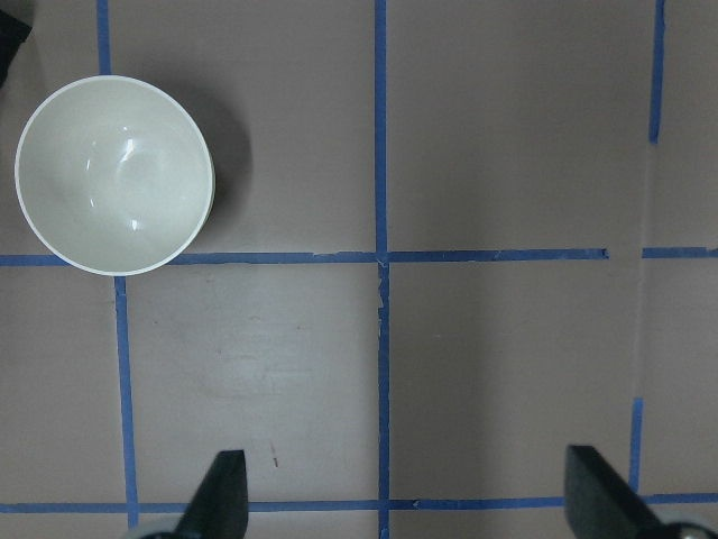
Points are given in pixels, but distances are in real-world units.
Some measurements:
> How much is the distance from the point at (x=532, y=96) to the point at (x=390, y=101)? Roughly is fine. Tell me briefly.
About 12 centimetres apart.
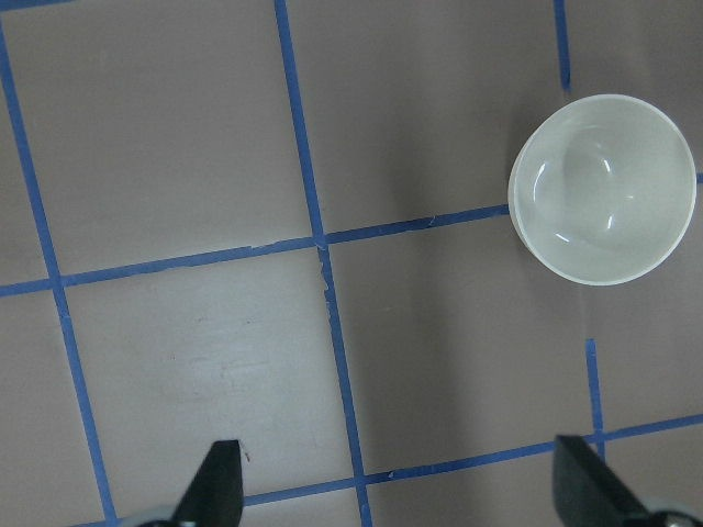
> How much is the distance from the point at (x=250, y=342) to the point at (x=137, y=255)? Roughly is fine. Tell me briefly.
About 13 centimetres apart.
